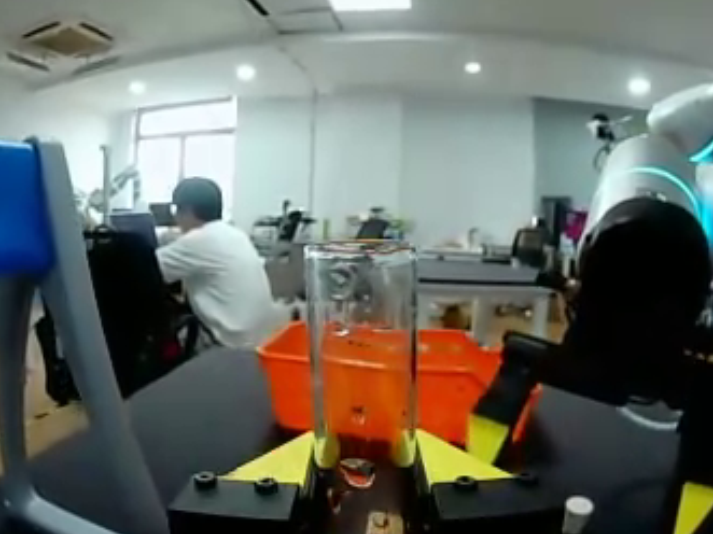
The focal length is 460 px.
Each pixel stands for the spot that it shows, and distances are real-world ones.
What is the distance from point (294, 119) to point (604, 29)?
361.6 centimetres

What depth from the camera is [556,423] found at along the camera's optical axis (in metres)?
0.485

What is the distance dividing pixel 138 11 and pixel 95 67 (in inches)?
50.43

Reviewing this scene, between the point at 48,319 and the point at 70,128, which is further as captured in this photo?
the point at 70,128

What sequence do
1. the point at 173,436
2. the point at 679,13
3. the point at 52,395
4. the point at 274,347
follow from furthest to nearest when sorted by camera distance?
the point at 679,13 > the point at 52,395 > the point at 274,347 > the point at 173,436

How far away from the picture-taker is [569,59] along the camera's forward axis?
3599 mm

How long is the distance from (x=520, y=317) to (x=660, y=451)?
4233 mm

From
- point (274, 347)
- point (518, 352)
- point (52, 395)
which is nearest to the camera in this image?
point (518, 352)

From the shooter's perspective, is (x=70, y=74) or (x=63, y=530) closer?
(x=63, y=530)

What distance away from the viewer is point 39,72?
3670 mm

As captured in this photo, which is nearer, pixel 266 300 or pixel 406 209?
pixel 266 300

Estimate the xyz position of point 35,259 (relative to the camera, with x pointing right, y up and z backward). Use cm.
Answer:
(-16.0, 0.4, -18.8)

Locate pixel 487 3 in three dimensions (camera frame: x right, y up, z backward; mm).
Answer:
(985, 1995, -2944)

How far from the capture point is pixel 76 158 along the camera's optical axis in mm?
4859

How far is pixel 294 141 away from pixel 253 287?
3.811 m

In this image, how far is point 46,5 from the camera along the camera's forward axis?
8.008ft

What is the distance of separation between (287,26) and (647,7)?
293.2cm

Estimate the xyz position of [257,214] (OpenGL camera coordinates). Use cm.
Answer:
(-119.6, 63.6, -542.8)

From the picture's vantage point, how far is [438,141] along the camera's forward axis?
16.770 ft

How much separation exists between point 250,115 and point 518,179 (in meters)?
3.321

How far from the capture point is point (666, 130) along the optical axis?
55.8 centimetres

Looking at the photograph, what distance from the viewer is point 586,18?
2898mm

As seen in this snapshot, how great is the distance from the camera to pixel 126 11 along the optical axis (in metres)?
2.880
